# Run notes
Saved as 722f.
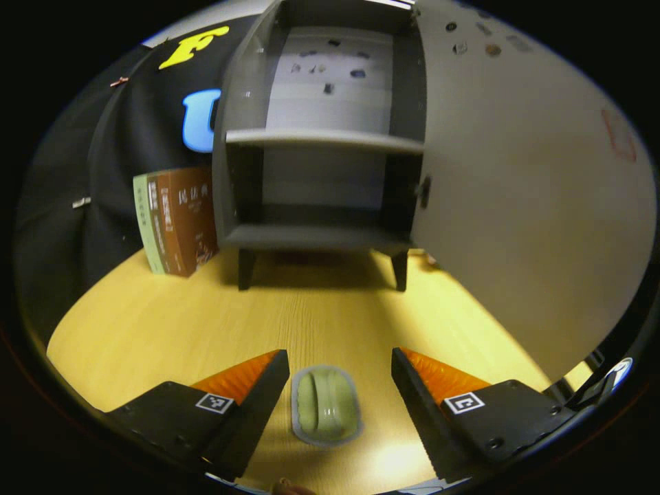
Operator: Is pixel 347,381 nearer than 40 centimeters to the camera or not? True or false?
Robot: True.
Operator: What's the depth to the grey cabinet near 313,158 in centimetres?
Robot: About 53.7 centimeters.
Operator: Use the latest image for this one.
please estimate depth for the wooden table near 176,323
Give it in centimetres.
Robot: About 29.2 centimeters.
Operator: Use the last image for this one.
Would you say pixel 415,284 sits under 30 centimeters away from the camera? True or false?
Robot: False.
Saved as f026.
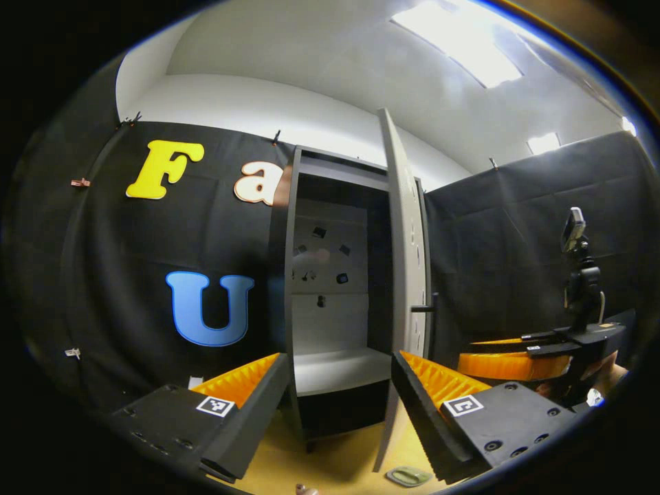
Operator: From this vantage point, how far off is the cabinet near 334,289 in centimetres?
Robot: About 75.7 centimeters.
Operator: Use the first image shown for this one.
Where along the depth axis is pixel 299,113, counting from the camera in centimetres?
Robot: About 50.6 centimeters.
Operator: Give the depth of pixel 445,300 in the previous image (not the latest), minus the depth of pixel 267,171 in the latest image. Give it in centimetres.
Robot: -51.2 centimeters.
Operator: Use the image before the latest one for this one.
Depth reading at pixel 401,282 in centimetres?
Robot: About 41.0 centimeters.
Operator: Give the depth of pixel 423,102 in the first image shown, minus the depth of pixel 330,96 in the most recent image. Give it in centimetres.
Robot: -123.1 centimeters.
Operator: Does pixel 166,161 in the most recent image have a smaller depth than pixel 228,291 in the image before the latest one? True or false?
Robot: False.
